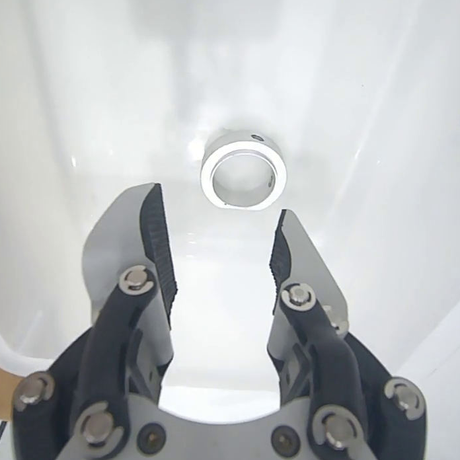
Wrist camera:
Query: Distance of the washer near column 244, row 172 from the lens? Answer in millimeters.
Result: ~187 millimeters
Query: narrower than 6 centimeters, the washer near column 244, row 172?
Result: Yep
